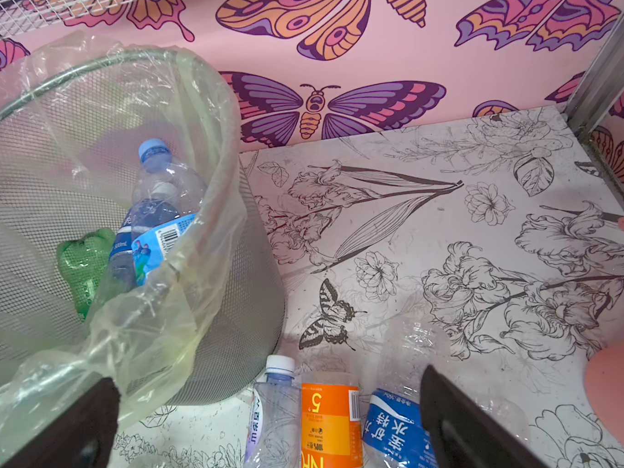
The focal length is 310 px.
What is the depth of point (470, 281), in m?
0.376
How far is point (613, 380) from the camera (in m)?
0.270
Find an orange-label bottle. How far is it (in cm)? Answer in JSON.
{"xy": [330, 403], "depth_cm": 29.1}
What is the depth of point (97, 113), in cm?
30.2
